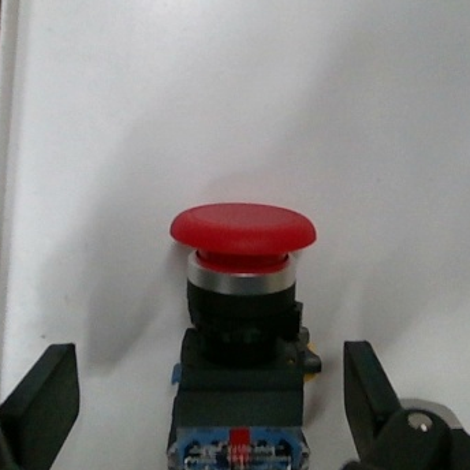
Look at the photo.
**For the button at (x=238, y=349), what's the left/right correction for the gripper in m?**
right 0.009 m

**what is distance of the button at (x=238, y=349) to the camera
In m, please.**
0.134 m

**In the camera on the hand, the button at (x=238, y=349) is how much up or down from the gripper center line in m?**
up 0.016 m

